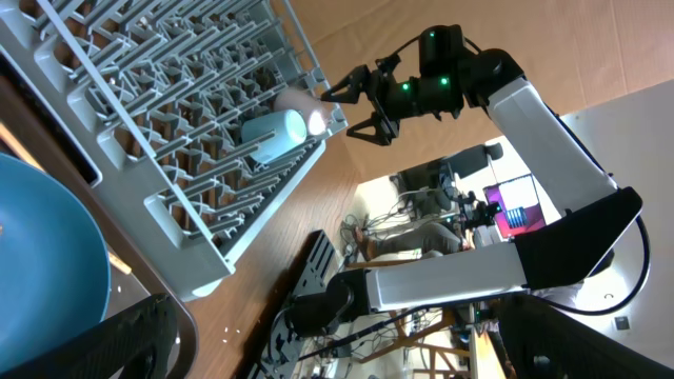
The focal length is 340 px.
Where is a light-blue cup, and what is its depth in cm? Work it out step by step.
Position in the image: (284, 121)
Edge pixels: (264, 116), (285, 151)
Size in the image = sqrt((285 - 264)^2 + (151 - 116)^2) = 41 px
Actual size ≈ 6.4 cm
Distance = focal length * actual size / size in the image = 340 * 6.4 / 41 = 53.1 cm
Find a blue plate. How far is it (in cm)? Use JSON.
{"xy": [55, 266], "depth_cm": 29.0}
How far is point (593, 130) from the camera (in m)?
2.853
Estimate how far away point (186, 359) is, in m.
0.383
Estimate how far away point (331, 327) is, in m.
0.497
